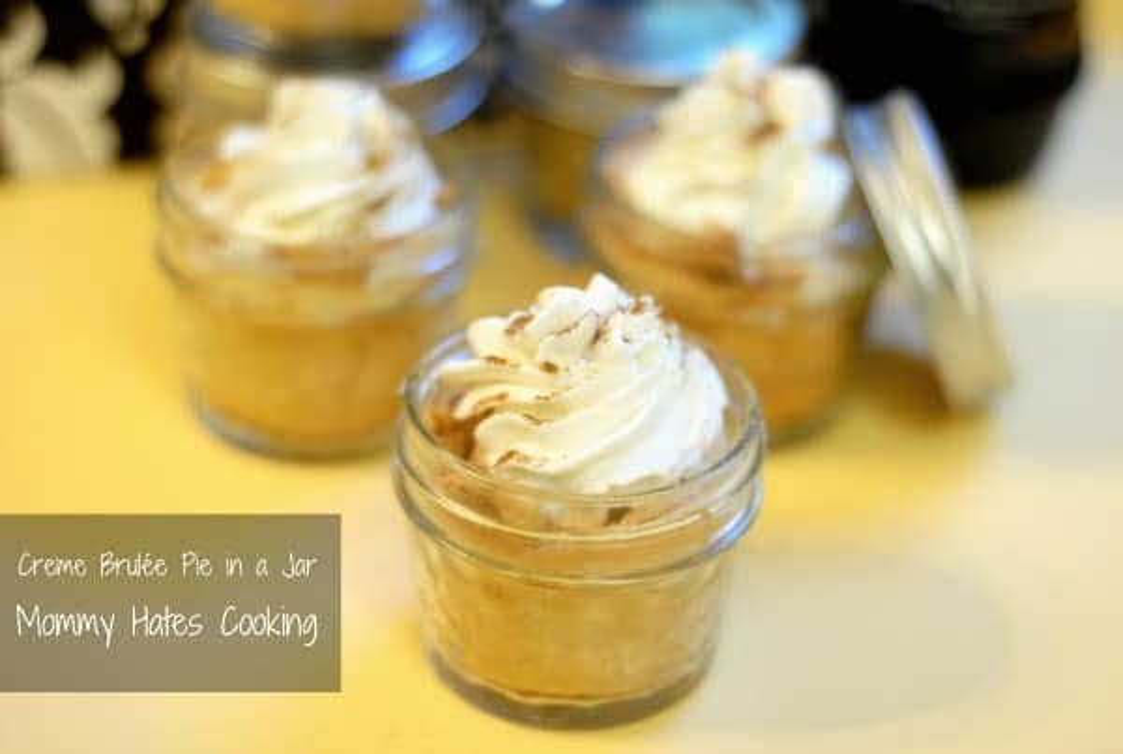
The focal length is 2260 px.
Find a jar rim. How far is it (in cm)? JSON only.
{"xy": [588, 498], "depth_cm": 41.1}
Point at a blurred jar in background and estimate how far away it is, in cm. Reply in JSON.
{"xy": [311, 266], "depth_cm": 47.8}
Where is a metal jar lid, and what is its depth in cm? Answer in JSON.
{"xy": [927, 242], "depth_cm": 50.1}
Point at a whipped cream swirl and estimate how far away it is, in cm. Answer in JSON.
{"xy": [586, 391], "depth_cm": 42.3}
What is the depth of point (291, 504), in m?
0.48
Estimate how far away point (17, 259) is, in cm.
56.0
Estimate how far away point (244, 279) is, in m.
0.48
